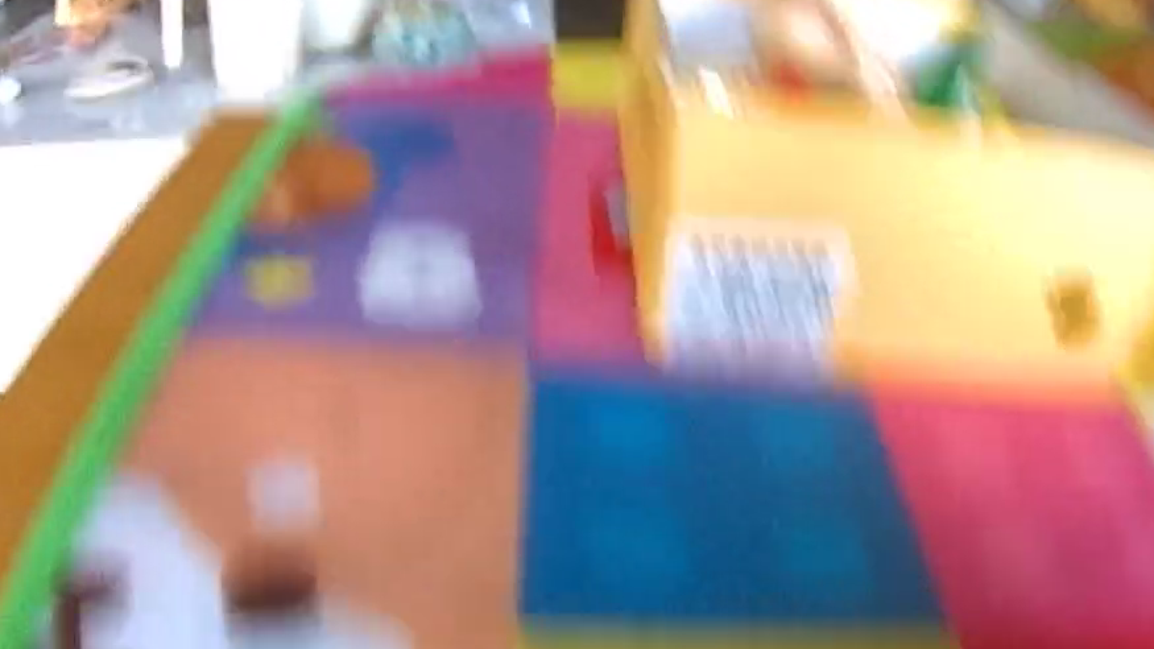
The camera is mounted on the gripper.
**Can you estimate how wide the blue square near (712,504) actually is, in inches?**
About 3.7 inches across.

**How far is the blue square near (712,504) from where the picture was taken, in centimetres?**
Around 23.5 centimetres.

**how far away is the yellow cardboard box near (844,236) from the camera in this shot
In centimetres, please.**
25.3 centimetres, roughly.

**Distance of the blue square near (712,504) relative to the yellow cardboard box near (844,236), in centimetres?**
Looks like 8.0 centimetres.

